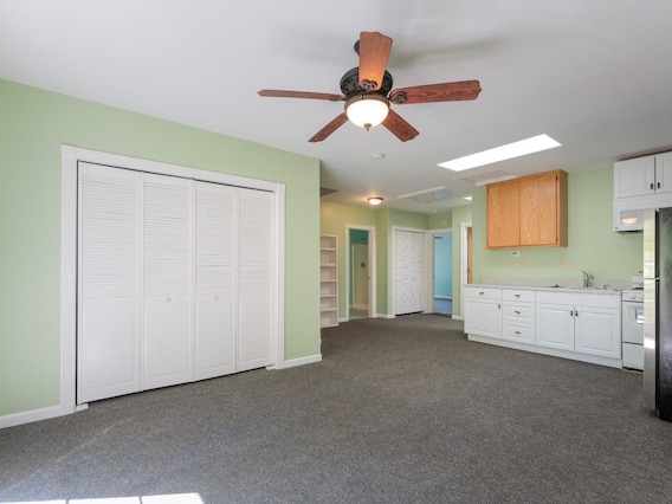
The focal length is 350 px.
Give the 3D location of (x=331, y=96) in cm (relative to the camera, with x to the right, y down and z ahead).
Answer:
(-2, -92, 207)

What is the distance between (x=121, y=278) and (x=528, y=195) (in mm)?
5117

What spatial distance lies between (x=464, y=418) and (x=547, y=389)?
116cm

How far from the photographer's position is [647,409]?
8.88 ft

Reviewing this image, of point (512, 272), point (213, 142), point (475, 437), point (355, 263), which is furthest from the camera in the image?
point (355, 263)

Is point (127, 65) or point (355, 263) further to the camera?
point (355, 263)

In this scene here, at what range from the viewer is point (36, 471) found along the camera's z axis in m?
2.08

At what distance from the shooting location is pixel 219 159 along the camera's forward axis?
3.63 meters

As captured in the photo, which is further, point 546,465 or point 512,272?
point 512,272

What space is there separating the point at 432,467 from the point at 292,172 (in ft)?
10.7

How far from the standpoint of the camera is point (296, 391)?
10.8 feet

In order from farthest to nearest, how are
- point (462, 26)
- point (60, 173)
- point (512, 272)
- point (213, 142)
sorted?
1. point (512, 272)
2. point (213, 142)
3. point (60, 173)
4. point (462, 26)

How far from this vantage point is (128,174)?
3.18 metres

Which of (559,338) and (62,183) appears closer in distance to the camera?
(62,183)

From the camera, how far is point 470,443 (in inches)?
89.4

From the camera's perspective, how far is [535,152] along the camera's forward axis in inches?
155

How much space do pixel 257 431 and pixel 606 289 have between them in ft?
14.3

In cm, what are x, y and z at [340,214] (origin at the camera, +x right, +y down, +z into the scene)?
(11, -80, 744)

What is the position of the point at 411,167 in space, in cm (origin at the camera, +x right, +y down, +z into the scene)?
(102, -114, 464)

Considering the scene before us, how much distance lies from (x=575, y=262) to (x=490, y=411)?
10.2 ft

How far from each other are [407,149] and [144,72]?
2587 mm

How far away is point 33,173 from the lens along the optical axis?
9.06 feet

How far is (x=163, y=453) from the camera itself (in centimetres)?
223
